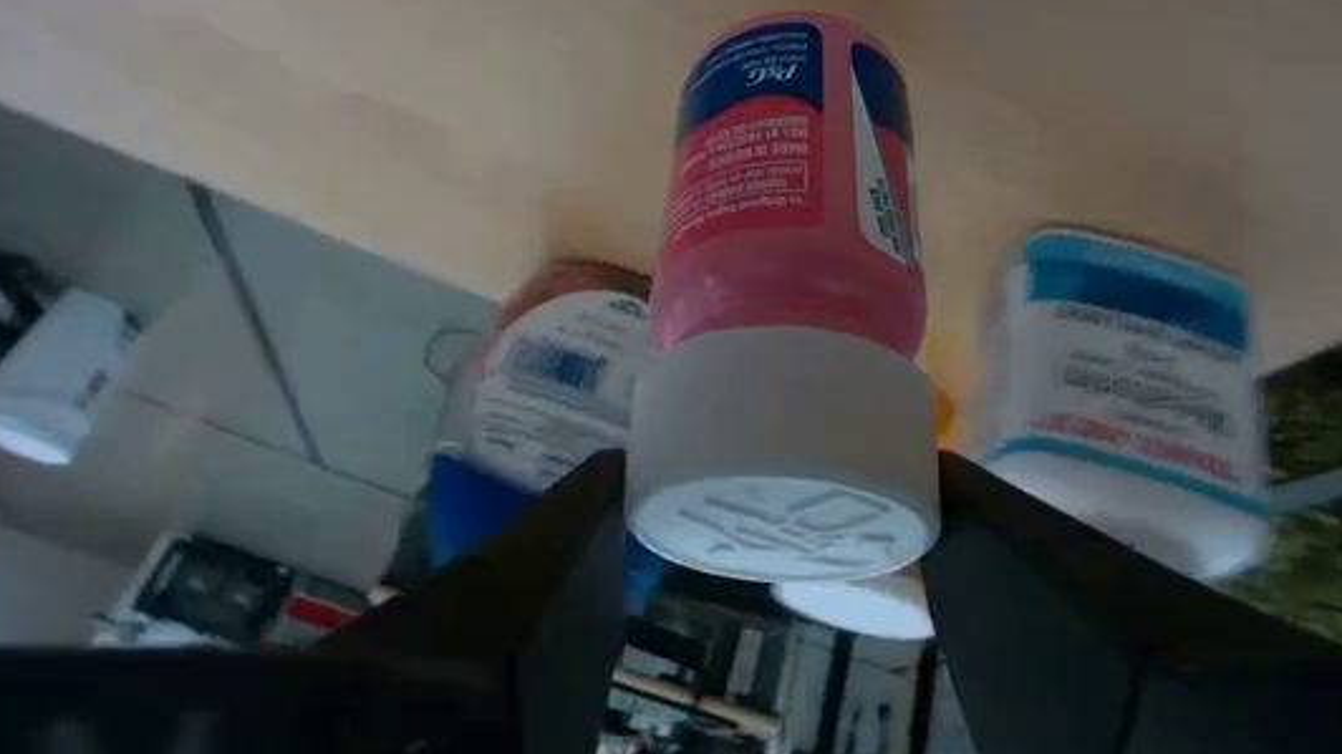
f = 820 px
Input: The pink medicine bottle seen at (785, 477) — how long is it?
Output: 7.8cm
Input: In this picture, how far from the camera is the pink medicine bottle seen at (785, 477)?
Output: 8.3cm
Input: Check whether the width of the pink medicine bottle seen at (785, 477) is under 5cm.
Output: yes
